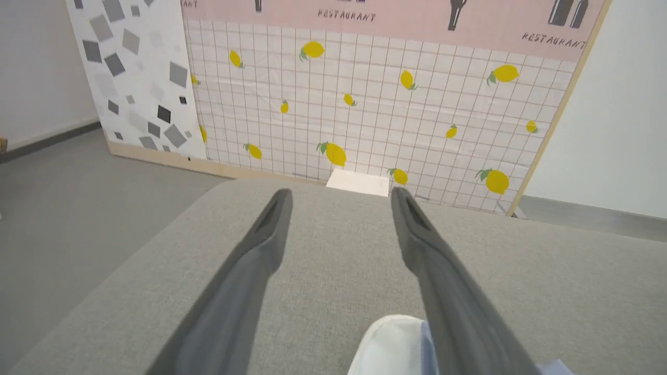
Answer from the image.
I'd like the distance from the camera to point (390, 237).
About 14 in.
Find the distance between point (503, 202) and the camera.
About 37 in.
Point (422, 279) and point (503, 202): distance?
About 41 in.
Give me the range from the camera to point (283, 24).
About 32 in.
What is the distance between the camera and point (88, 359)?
About 8 in.
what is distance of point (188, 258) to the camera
About 13 in.
